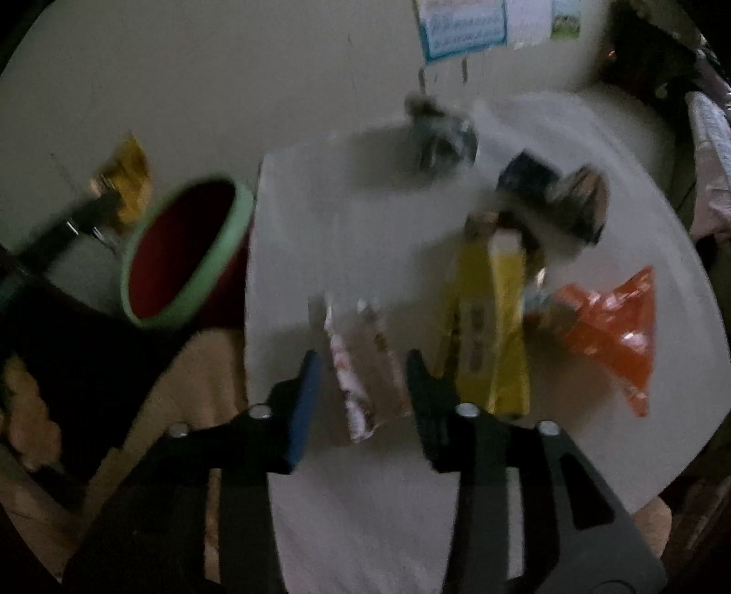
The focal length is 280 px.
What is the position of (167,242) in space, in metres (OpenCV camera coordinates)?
(-0.332, -0.076, 0.390)

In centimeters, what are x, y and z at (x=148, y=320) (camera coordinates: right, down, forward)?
(-24.5, 3.7, 25.0)

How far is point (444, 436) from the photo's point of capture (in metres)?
0.07

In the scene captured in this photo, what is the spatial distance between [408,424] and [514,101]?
451 millimetres

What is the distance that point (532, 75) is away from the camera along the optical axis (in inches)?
28.95

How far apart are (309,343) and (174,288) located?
34.2cm

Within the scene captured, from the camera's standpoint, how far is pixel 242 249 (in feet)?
0.93

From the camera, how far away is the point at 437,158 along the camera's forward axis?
26.4 cm

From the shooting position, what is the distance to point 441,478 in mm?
161

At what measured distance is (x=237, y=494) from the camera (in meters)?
0.05

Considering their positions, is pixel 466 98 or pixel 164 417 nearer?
pixel 164 417

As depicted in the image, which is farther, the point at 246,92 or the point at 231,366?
the point at 246,92

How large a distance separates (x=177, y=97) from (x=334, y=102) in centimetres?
33.1

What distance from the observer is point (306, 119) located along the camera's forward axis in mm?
513

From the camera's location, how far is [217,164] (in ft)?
1.55

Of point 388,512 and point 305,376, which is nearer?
point 305,376

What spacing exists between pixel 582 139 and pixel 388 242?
0.33 metres

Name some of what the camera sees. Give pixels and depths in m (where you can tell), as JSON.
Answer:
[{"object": "pale wrapper", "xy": [361, 370]}, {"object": "white cloth", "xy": [366, 503], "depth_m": 0.163}]
